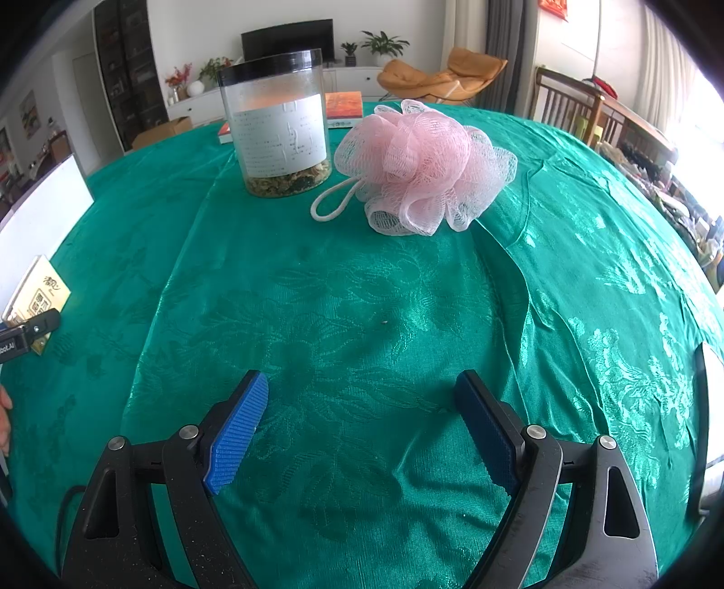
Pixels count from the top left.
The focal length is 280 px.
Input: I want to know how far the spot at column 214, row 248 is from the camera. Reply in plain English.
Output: The depth of the spot at column 214, row 248 is 176 mm.
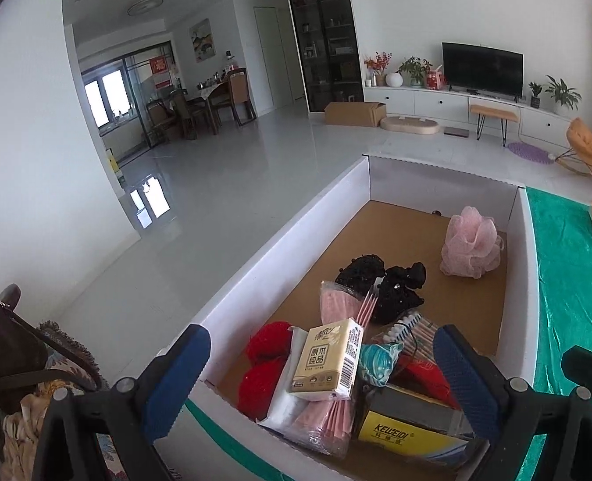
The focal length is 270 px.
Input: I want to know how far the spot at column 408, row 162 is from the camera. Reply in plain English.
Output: The depth of the spot at column 408, row 162 is 445 mm.
